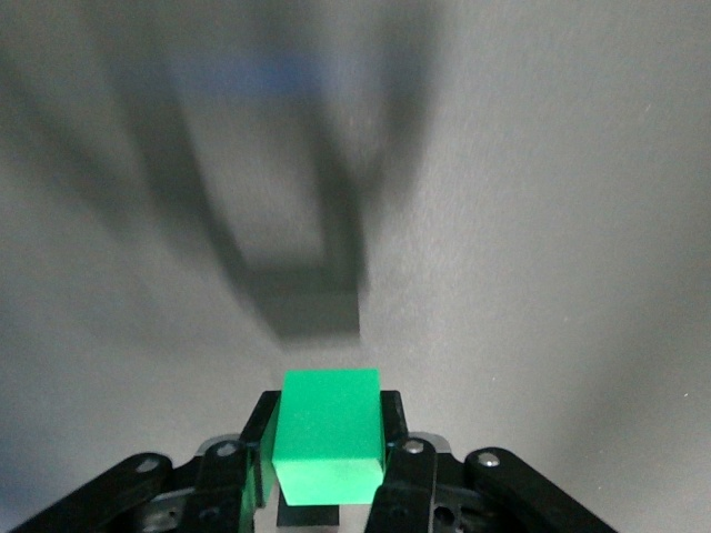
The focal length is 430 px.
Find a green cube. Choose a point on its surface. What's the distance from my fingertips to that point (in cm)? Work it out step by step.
Where the fingertips would meet: at (331, 433), depth ≈ 16.4 cm
Green cube: at (329, 449), depth ≈ 13.1 cm
Forward = object depth − fingertip depth = 13.1 − 16.4 = -3.3 cm
Right of the fingertips ≈ 0.1 cm
Down from the fingertips ≈ -0.8 cm
Distance = √(forward² + right² + down²) = √((-3.3)² + 0.1² + (-0.8)²) = 3.4 cm
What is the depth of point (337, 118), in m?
0.127
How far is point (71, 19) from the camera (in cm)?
10.8
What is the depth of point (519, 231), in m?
0.158
